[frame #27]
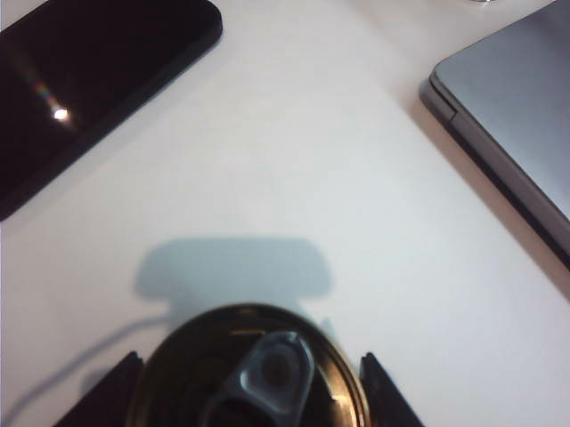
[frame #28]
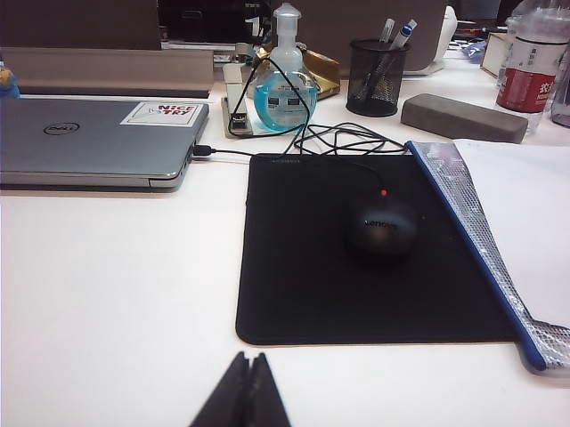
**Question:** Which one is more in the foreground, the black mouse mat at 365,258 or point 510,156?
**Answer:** black mouse mat at 365,258

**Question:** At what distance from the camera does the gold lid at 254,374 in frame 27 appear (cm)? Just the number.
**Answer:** 8.8

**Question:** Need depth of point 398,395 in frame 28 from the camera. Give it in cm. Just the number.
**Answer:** 23.7

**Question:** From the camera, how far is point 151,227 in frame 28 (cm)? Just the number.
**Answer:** 37.0

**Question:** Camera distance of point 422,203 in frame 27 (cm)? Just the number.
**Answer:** 20.3

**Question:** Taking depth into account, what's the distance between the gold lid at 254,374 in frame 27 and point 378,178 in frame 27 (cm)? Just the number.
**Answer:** 14.1

